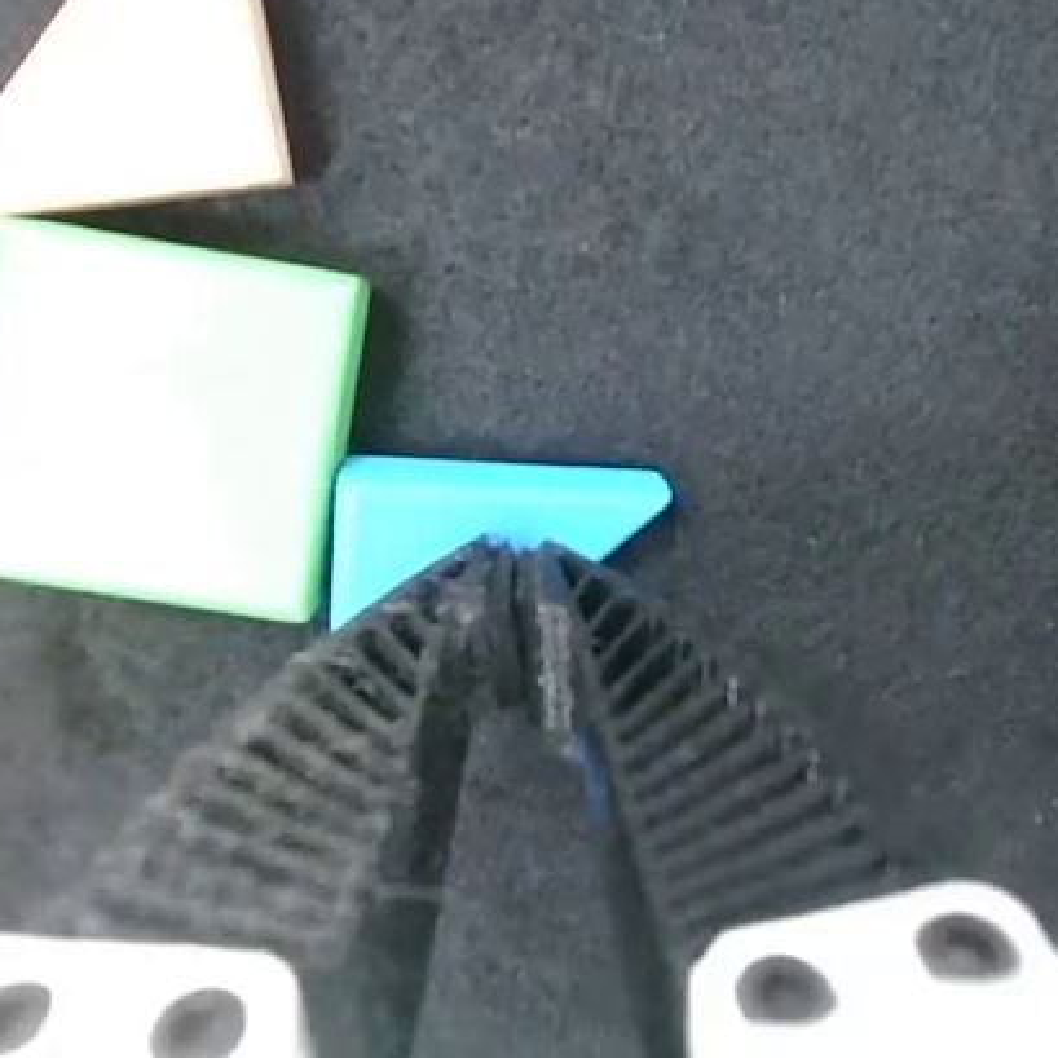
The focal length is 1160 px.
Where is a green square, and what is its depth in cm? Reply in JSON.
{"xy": [153, 412], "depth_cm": 11.8}
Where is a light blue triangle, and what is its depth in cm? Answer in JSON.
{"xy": [490, 518], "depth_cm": 12.4}
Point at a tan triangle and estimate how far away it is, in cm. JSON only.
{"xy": [128, 63], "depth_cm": 11.7}
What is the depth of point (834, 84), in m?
0.127
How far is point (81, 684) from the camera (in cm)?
13.1
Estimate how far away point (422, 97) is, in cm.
12.5
